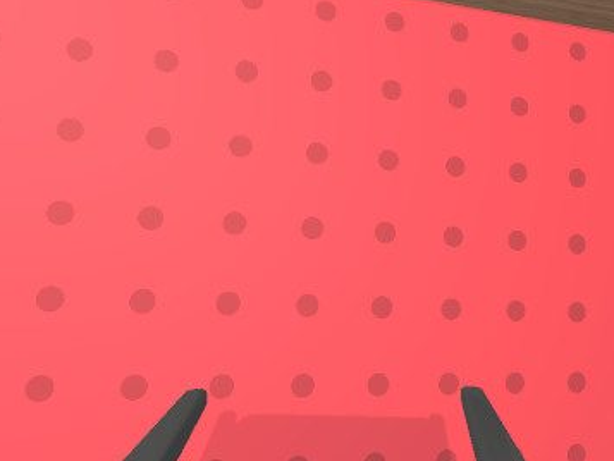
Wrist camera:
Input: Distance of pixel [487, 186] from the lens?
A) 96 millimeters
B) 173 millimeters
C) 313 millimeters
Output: B)
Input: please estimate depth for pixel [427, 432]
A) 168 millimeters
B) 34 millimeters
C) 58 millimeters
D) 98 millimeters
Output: A)
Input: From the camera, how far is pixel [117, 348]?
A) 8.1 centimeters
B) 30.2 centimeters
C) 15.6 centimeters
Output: C)
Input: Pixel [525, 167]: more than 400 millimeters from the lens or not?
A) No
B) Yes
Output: A)
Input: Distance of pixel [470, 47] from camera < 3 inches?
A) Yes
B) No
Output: B)
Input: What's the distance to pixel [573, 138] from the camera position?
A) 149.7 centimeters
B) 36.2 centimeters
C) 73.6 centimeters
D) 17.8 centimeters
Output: D)
